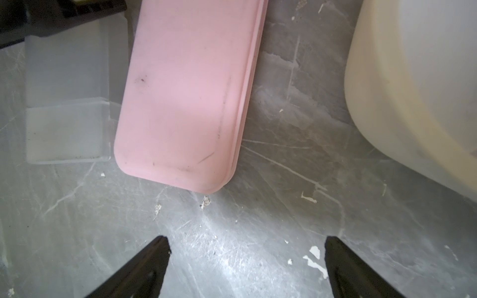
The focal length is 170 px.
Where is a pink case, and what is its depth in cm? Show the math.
Pixel: (197, 39)
Edges: (128, 75), (249, 99)
Apparent span = sqrt((249 - 128)**2 + (99 - 75)**2) = 123 px
Actual span ~ 9.1 cm
Depth = focal length * actual span / apparent span = 170 * 9.1 / 123 = 12.6 cm
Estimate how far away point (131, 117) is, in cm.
12.3
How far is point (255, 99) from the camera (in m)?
0.14
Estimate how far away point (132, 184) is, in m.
0.15
